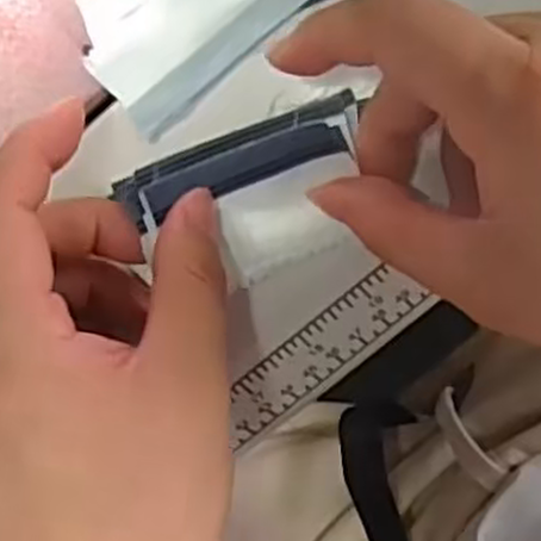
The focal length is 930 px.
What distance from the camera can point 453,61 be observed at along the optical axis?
0.21 metres

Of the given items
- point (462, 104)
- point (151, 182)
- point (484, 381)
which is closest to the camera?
point (462, 104)

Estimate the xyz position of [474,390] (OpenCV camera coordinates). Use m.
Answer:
(0.109, 0.064, 0.497)

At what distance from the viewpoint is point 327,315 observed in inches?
11.74

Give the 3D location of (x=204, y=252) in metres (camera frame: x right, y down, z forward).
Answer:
(-0.019, -0.006, 0.271)

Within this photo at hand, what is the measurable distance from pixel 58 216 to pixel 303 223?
0.07m

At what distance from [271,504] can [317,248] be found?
24.7cm

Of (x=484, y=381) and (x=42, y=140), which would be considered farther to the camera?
(x=484, y=381)

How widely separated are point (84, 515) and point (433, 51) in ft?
0.46

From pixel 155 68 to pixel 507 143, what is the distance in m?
0.12

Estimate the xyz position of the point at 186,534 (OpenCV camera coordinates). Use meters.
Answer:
(-0.022, 0.068, 0.243)

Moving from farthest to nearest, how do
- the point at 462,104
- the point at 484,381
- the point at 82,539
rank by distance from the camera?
the point at 484,381 → the point at 82,539 → the point at 462,104

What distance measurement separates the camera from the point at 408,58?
0.21m

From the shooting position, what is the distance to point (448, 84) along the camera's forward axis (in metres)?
0.21

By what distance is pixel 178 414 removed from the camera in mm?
244

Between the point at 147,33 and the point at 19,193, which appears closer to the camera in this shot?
the point at 19,193

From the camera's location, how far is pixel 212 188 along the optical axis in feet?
0.94

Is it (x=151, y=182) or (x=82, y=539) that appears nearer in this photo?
(x=82, y=539)

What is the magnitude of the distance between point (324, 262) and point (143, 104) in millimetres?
76

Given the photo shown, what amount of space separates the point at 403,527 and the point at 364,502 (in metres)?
0.02

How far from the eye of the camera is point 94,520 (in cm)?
23.3

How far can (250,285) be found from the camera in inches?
11.52

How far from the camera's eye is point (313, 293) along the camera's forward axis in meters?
0.29
